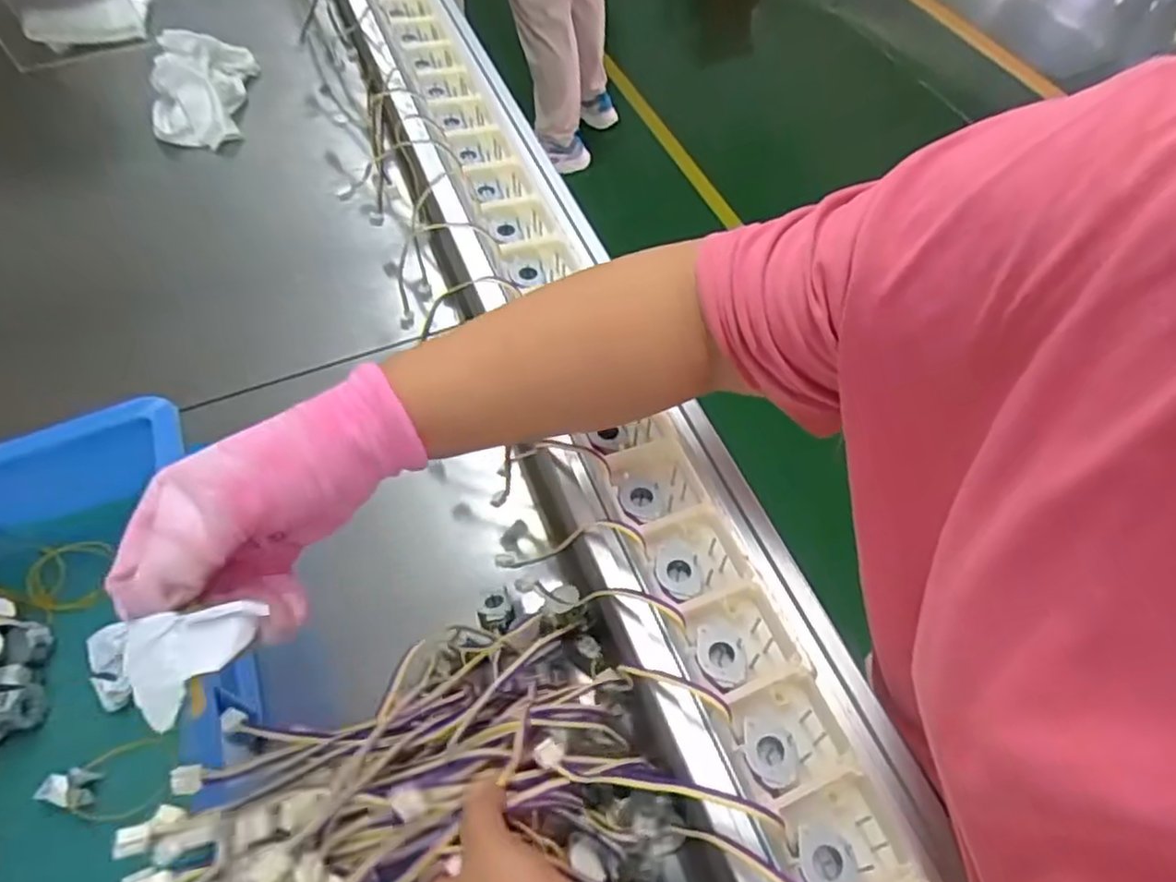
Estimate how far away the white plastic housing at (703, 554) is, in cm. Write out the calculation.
Edges: (644, 572), (732, 535)
Real size ≈ 5.3 cm
Apparent size = √((732 - 644)² + (572 - 535)²) = 95 px
Focal length ≈ 710 px
Distance from the camera = focal length × real size / apparent size = 710 × 5.3 / 95 = 39.6 cm
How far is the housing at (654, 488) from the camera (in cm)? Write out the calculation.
Edges: (613, 497), (688, 464)
Real size ≈ 4.9 cm
Apparent size = √((688 - 613)² + (497 - 464)²) = 82 px
Distance from the camera = focal length × real size / apparent size = 710 × 4.9 / 82 = 42.4 cm
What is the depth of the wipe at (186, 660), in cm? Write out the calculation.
Edges: (263, 604), (147, 725)
Real size ≈ 6.5 cm
Apparent size = √((263 - 147)² + (725 - 604)²) = 168 px
Distance from the camera = focal length × real size / apparent size = 710 × 6.5 / 168 = 27.5 cm
